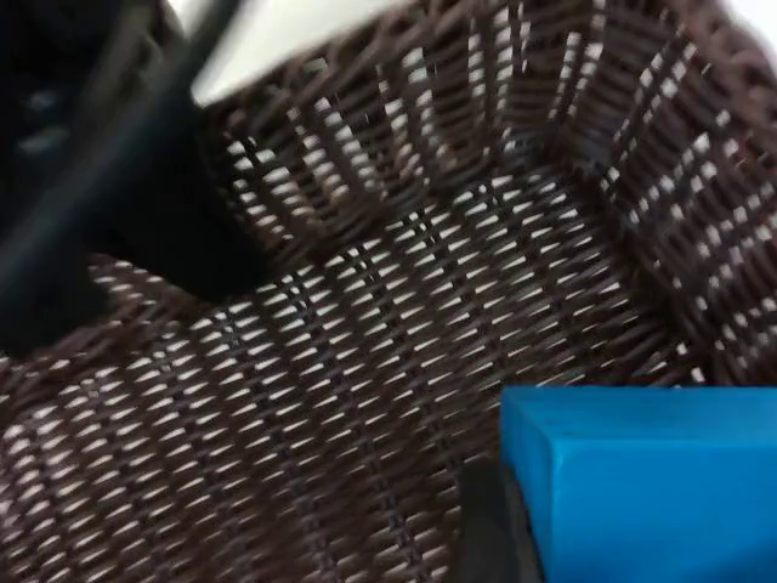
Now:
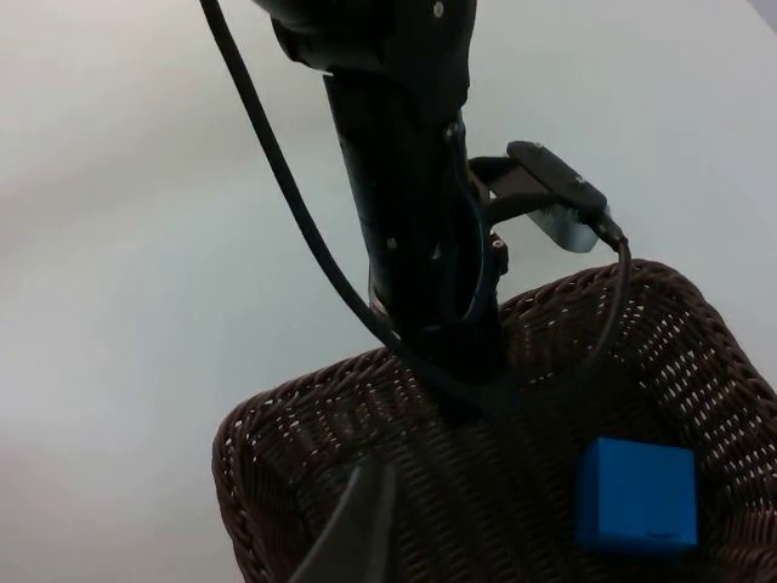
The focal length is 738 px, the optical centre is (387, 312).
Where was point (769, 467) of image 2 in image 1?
out of view
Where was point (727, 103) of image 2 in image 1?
out of view
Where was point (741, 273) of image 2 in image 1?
out of view
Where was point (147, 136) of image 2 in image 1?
out of view
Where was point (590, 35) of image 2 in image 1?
out of view
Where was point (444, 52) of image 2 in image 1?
moved
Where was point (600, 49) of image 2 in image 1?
out of view
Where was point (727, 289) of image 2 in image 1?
out of view
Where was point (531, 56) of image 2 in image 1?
out of view
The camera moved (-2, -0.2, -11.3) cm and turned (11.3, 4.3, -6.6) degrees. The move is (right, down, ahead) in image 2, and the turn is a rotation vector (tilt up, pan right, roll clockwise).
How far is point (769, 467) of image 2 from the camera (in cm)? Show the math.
In image 1: out of view, so can't triangulate
Depth by eye ≈ 41.0 cm
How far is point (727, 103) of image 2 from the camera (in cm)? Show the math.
In image 1: out of view, so can't triangulate
Depth by eye ≈ 59.3 cm
